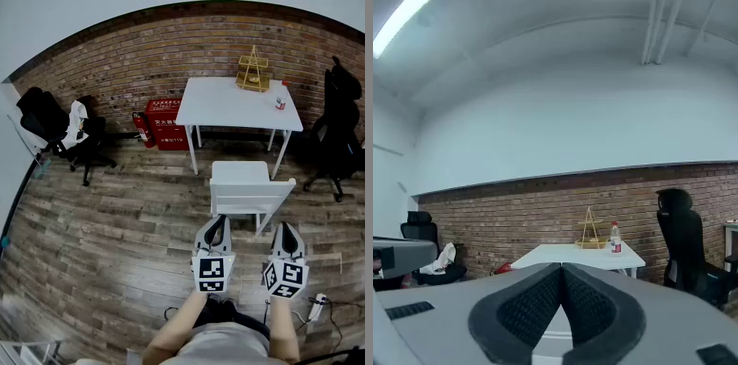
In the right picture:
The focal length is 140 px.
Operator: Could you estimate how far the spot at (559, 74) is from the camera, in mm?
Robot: About 1531 mm
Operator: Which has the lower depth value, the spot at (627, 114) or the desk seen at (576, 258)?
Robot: The desk seen at (576, 258)
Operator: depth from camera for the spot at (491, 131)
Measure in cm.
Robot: About 161 cm
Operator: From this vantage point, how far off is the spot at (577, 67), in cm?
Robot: About 150 cm
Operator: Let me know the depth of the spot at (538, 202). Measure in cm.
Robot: About 146 cm
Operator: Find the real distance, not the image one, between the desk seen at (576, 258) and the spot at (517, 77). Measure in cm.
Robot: About 217 cm
